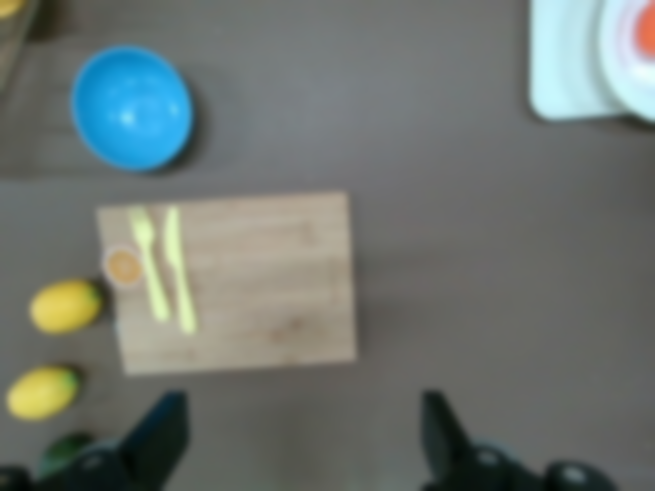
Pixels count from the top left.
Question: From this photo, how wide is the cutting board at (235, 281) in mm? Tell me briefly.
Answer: Looks like 238 mm.

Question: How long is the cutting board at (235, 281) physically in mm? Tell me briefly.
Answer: It's 345 mm long.

